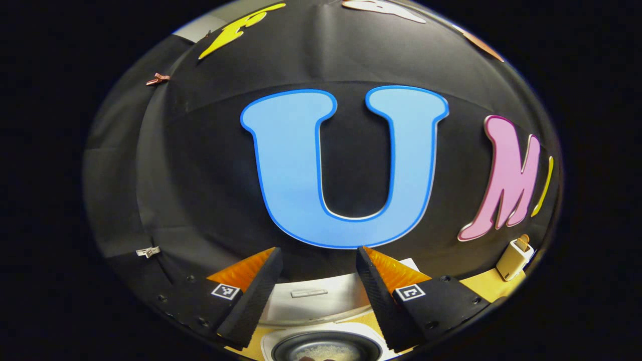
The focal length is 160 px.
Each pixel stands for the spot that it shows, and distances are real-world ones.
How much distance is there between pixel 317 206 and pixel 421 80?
11.96 inches

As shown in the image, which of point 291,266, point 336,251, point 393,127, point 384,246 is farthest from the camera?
point 291,266

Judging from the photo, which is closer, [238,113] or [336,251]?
[238,113]

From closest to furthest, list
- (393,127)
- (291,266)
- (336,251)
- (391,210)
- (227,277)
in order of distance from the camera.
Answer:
(227,277) < (393,127) < (391,210) < (336,251) < (291,266)

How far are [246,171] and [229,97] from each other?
18.2cm

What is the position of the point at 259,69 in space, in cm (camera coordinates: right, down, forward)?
(-11.9, -25.0, 21.8)

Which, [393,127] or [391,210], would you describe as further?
[391,210]

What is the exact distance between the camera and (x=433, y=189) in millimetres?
220

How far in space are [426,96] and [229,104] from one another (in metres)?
0.356

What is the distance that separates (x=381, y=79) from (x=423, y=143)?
0.129 m

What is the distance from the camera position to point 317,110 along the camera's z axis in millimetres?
219

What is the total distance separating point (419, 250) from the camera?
0.265 m

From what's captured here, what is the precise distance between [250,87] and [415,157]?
1.053ft

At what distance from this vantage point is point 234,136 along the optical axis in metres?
0.265

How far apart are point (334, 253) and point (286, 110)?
1.052 feet

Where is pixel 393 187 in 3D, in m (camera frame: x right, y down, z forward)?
(0.114, 0.008, 0.231)

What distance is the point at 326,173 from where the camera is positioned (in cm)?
25.0

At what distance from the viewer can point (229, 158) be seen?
0.283m

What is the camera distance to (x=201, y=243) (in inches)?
16.04

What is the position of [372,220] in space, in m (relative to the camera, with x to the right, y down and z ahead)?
(0.088, 0.071, 0.253)

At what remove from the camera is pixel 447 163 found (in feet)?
0.657

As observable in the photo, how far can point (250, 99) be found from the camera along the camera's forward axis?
23.7cm
